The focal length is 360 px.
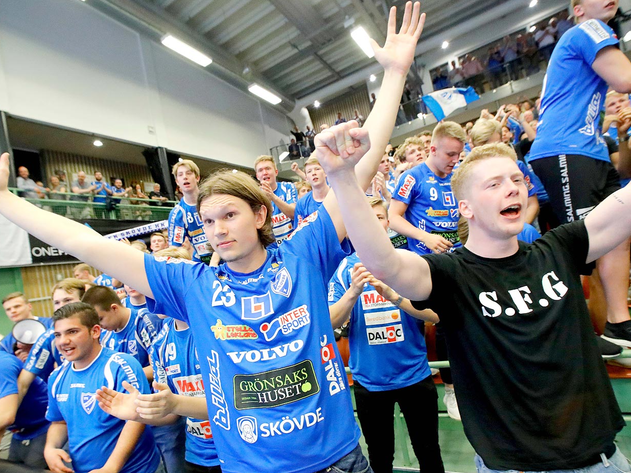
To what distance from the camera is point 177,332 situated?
2156mm

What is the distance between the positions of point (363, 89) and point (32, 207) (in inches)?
776

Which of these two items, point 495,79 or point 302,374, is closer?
point 302,374

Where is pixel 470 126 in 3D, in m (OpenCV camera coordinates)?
(4.06, -2.84, 9.82)

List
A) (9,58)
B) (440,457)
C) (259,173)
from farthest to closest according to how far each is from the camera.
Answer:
(9,58) → (259,173) → (440,457)

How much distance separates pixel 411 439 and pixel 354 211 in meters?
1.75

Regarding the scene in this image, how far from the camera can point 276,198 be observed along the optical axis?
442 cm

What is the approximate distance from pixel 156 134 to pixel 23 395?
12355 millimetres

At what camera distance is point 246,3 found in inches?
511

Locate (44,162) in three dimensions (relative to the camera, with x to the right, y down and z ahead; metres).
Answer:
(-9.64, -2.58, 12.67)

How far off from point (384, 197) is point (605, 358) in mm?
2794

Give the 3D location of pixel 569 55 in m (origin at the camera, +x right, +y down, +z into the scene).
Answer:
(1.46, -1.03, 2.21)

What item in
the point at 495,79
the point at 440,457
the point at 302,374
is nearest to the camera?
the point at 302,374

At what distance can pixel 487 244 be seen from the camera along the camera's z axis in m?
1.37

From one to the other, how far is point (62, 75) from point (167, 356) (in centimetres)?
1222

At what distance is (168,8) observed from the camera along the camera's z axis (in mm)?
13000

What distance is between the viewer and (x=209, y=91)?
53.2 feet

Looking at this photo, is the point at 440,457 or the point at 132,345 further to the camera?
the point at 132,345

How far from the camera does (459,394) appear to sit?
4.09 feet

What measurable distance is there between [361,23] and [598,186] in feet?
43.3

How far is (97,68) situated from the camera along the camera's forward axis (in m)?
11.9

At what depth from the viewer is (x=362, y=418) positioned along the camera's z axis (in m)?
2.26

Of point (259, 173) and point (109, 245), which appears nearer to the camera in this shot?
point (109, 245)
